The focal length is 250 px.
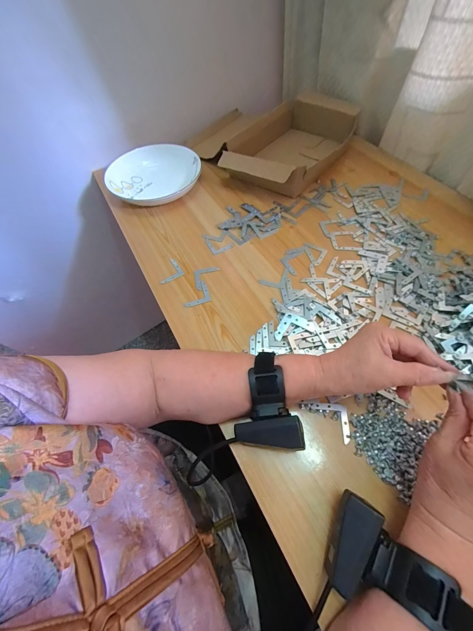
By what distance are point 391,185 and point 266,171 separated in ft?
0.904

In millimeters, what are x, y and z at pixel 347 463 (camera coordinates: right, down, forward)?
(122, 163, 278)

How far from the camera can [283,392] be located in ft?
0.854

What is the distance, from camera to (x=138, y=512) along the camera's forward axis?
0.579ft

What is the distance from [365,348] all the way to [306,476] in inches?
6.06

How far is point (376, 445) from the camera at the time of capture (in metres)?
0.280

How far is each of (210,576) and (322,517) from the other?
129 millimetres

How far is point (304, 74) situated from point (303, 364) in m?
0.952

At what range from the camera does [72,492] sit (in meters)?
0.152

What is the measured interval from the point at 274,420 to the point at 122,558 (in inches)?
6.24

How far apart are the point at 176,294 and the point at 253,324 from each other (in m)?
0.134

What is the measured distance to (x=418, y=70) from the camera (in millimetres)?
467

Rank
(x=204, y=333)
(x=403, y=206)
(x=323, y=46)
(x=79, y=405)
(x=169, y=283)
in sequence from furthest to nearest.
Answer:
1. (x=323, y=46)
2. (x=403, y=206)
3. (x=169, y=283)
4. (x=204, y=333)
5. (x=79, y=405)

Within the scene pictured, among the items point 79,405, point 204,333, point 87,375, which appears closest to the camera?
point 79,405

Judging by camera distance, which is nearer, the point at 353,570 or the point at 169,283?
the point at 353,570

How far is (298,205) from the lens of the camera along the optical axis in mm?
520

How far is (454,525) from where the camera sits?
19.5 centimetres

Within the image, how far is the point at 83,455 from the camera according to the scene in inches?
6.77

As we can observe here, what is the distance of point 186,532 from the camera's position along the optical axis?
0.190 meters

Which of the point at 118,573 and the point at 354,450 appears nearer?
the point at 118,573

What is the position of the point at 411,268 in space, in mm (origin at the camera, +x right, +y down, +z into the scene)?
(283, -76, 408)

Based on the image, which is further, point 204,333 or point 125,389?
point 204,333

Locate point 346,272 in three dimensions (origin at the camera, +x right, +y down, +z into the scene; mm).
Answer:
(179, -71, 413)
